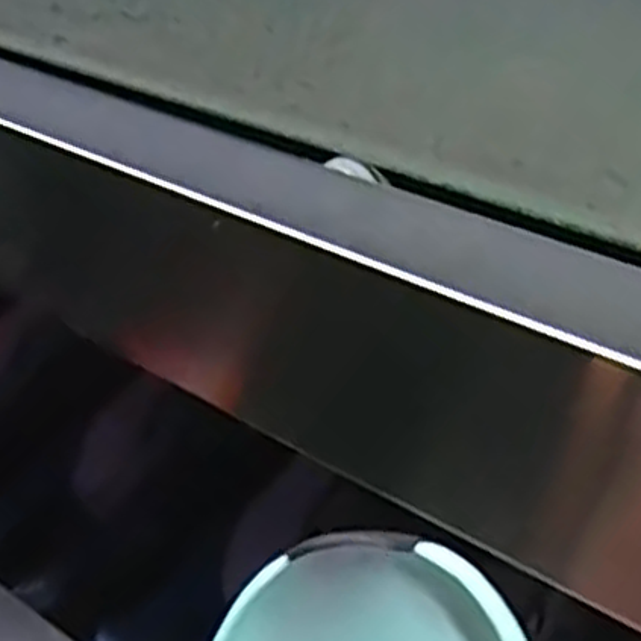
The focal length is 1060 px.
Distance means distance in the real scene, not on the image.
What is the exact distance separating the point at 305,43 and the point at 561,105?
0.410 feet

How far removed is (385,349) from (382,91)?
0.460 feet

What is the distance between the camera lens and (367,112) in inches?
15.77

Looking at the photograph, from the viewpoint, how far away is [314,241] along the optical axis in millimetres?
324

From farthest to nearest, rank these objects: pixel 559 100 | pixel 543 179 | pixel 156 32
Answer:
pixel 156 32 > pixel 559 100 > pixel 543 179

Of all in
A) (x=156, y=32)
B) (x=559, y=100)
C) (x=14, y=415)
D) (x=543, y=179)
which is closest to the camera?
(x=543, y=179)

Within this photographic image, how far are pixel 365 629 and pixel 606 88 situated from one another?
0.255 meters

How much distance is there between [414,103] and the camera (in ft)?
1.325

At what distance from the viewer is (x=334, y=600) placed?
9.46 inches

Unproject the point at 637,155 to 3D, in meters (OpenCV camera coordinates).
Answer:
(0.109, -0.057, 0.363)

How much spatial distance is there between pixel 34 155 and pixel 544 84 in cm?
80.0

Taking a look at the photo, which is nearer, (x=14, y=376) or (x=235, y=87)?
(x=235, y=87)

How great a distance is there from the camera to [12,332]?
104.8 cm

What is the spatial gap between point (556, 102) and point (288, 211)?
12.7 centimetres

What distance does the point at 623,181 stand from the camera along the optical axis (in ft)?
1.141

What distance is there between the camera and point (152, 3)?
524 mm

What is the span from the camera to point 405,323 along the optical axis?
0.508m

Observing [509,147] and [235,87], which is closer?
[509,147]

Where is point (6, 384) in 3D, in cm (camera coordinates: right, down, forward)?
(-30.0, 6.1, 101.4)

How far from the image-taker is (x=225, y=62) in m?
0.459

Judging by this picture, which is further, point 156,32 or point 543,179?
point 156,32

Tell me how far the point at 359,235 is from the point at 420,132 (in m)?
0.074

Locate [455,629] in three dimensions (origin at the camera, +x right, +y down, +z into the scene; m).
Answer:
(0.031, 0.070, 0.237)
